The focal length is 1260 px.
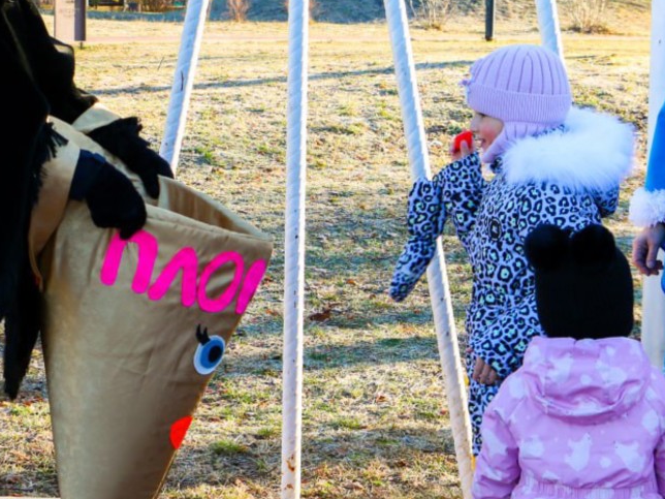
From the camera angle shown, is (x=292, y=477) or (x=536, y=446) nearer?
(x=536, y=446)

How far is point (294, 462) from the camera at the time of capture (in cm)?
338

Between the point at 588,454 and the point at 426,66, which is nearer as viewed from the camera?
the point at 588,454

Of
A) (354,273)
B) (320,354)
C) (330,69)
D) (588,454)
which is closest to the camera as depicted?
(588,454)

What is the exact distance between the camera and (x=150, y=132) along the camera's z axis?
8139mm

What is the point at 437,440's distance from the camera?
4343mm

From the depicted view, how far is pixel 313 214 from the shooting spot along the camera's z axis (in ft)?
22.9

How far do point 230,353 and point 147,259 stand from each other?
2775mm

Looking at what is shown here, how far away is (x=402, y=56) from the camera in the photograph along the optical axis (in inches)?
127

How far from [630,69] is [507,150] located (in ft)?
26.4

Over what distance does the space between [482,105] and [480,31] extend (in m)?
12.7

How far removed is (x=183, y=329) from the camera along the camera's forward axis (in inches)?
104

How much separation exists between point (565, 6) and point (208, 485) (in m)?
13.4

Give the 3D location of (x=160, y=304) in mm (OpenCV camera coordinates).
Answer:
(-356, 113, 2608)

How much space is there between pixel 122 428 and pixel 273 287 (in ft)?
11.5

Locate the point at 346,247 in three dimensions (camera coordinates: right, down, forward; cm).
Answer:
(7, -1, 662)

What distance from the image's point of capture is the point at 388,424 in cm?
452

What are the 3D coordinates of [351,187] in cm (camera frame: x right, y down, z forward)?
(11, -37, 745)

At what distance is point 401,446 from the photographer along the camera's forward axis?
4265mm

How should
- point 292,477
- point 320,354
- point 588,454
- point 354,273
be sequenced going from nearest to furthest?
point 588,454, point 292,477, point 320,354, point 354,273

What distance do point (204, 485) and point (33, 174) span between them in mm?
1631

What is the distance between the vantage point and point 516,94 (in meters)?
2.70

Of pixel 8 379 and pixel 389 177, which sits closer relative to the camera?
pixel 8 379
